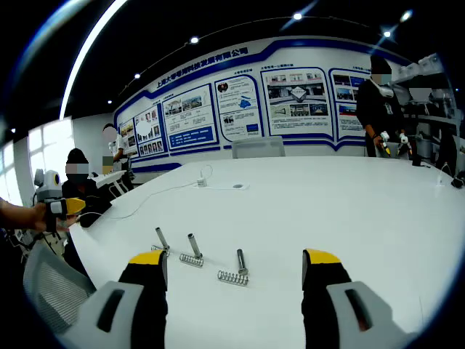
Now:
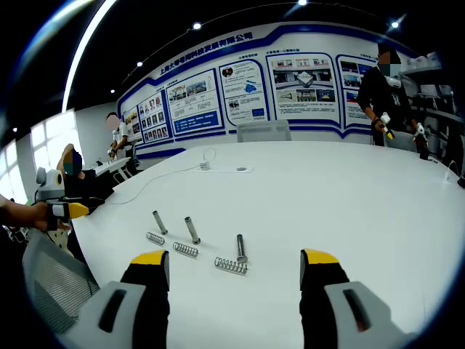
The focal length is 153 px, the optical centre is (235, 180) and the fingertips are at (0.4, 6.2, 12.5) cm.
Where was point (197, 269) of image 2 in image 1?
[201, 282]
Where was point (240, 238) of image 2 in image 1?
[240, 253]
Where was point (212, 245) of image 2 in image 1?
[214, 260]
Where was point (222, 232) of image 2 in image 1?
[223, 247]
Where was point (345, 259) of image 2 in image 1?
[346, 262]
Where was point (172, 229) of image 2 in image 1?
[174, 245]
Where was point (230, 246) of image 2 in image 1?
[231, 261]
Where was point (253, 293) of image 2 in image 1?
[255, 302]
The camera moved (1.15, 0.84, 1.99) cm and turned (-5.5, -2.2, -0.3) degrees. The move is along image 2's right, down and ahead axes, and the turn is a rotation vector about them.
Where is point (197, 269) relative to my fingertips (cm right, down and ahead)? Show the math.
In image 1: (201, 282)
Lens distortion: too large to triangulate
Depth by eye ≈ 21.4 cm
Right of the camera ≈ -6.0 cm
Down from the camera ≈ 14.5 cm
From the fingertips = (right, down, depth) − fingertips = (-6.0, 14.5, 21.4) − (0.4, 6.2, 12.5) = (-6.4, 8.3, 8.9) cm
If I closed now, would that point be between the fingertips? no
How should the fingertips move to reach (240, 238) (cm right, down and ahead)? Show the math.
In image 1: (240, 253)
Lens distortion: small
Without the rotation = (240, 253) rotated by (5.5, 2.2, 0.3) degrees = (245, 236)
Disparity in x = 245 − 240 = 5 px, too small to triangulate
Depth by eye ≈ 25.6 cm
Right of the camera ≈ 0.9 cm
Down from the camera ≈ 10.3 cm
From the fingertips = (right, down, depth) − fingertips = (0.9, 10.3, 25.6) − (0.4, 6.2, 12.5) = (0.5, 4.1, 13.1) cm
If I closed now, would that point be between the fingertips? no
